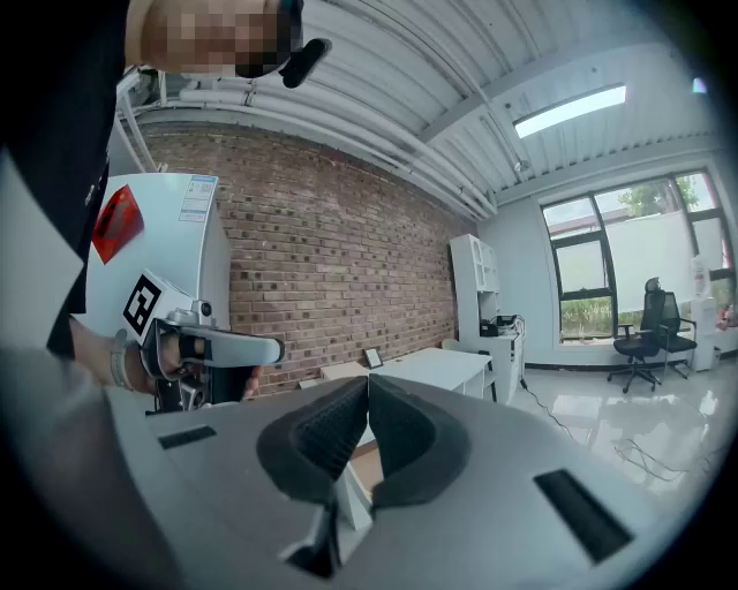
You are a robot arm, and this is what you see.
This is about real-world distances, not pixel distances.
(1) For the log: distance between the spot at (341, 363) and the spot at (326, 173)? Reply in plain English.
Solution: Around 55.3 inches.
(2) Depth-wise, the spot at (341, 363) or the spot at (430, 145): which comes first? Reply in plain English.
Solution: The spot at (341, 363).
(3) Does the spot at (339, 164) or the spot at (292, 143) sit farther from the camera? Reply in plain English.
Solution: The spot at (339, 164) is the farther one.
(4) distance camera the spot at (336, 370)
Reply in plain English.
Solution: 38.6 inches, roughly.
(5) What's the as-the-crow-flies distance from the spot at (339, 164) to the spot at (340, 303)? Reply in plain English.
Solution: Just about 45.4 inches.
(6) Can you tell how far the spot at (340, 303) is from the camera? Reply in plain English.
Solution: It's 45.4 inches away.
